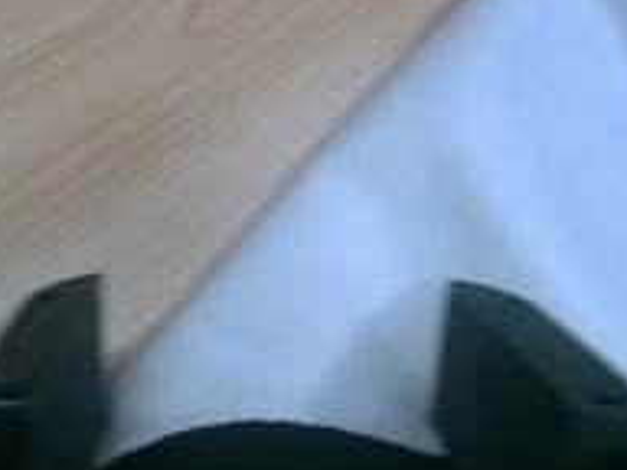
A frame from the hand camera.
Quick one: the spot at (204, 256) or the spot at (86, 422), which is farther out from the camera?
the spot at (204, 256)
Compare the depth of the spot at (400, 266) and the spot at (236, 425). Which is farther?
the spot at (400, 266)
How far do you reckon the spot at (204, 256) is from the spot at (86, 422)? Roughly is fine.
about 4 centimeters
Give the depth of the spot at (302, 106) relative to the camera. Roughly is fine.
about 14 centimeters
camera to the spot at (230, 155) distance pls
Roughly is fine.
about 13 centimeters
